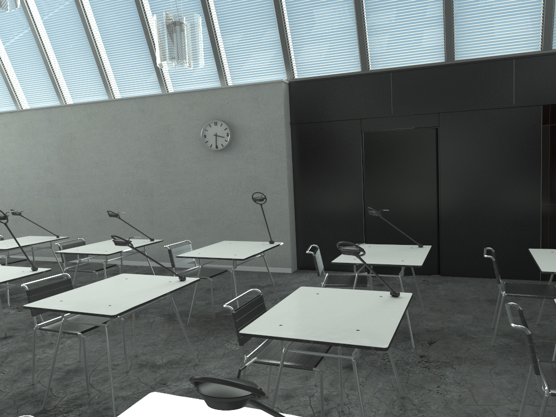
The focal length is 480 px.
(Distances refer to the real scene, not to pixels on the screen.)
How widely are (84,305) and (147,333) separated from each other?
1.53 meters

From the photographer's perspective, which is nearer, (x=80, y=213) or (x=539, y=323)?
(x=539, y=323)

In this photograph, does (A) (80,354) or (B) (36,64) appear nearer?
(A) (80,354)

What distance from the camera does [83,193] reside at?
7627 mm

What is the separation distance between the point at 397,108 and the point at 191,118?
2.81m

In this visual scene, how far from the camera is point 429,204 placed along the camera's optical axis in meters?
5.90

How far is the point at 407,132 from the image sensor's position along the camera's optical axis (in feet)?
19.1

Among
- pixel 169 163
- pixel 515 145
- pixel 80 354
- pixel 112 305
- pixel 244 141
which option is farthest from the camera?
pixel 169 163

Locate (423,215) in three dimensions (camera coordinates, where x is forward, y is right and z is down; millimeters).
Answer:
(5920, 1786, 90)

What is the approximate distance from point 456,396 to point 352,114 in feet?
12.9

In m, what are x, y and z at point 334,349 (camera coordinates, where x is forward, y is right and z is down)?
(3.74, 0.44, 1.10)

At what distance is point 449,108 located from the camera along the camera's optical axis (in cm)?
566

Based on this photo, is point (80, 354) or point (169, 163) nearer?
point (80, 354)

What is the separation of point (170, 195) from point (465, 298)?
4201mm

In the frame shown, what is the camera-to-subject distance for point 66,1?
7.02m

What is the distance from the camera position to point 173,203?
7012 mm

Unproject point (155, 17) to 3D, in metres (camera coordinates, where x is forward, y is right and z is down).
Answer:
(3.68, -0.94, -1.46)

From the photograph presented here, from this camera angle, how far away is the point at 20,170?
8.09 m

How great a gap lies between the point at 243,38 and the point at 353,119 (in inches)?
71.6

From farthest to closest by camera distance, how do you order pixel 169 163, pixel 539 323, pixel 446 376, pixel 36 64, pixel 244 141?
pixel 36 64 > pixel 169 163 > pixel 244 141 > pixel 539 323 > pixel 446 376

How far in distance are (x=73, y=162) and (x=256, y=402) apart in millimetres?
7400

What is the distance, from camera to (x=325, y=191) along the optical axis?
6348 mm

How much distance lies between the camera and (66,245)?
5.29 metres
